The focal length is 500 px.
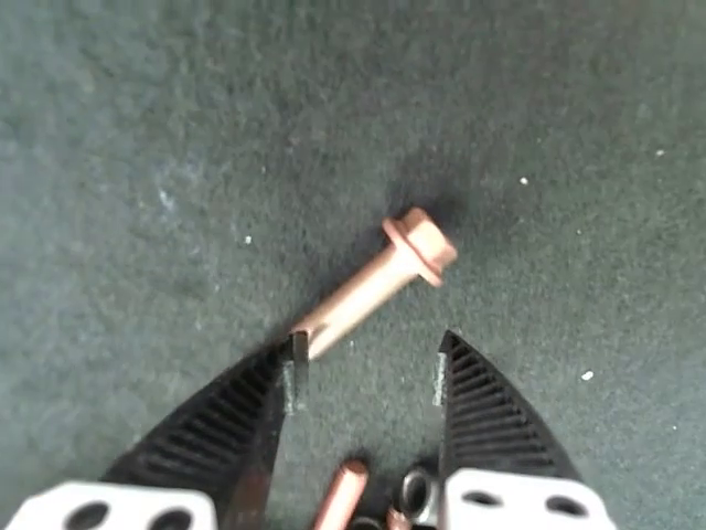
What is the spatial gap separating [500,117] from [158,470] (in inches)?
4.54

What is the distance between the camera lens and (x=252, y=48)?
0.117m

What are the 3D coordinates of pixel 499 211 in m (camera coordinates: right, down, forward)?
(0.046, -0.014, 0.148)

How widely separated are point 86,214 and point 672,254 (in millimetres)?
180

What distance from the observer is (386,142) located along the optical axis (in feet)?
0.434

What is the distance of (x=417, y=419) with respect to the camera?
178mm

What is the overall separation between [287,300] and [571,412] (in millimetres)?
122

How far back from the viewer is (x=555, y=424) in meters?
0.194

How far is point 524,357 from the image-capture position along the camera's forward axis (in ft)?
0.573

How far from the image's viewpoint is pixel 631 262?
166mm

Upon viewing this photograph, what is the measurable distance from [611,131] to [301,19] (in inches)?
3.63

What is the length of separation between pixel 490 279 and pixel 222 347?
0.085m

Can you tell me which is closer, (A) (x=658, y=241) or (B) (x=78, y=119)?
(B) (x=78, y=119)

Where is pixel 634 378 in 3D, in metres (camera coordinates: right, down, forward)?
(0.111, 0.046, 0.192)

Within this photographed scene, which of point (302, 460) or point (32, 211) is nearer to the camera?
point (32, 211)

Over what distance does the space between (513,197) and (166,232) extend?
0.323 feet

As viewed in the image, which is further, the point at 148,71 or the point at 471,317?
the point at 471,317

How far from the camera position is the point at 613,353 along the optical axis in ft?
0.604

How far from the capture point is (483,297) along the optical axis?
16.0cm

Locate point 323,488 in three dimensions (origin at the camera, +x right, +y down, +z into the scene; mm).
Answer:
(-7, 84, 182)

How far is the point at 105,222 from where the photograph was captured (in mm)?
129
